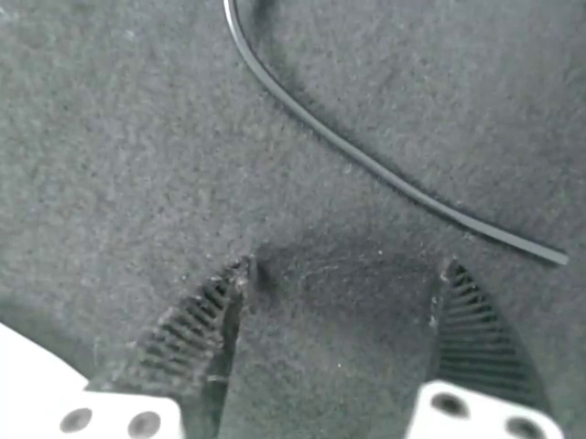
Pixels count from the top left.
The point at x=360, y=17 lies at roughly 11.0 cm from the camera.
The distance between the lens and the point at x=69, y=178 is 12.3 cm.
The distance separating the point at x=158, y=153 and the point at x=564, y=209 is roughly 11.9 cm.
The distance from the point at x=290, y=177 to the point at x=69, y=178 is 6.5 cm.
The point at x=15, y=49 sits 11.4 cm from the camera.
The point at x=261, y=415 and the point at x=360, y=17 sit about 12.6 cm from each other.
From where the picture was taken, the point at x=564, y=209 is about 12.1 cm away.
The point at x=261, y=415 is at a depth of 14.0 cm.
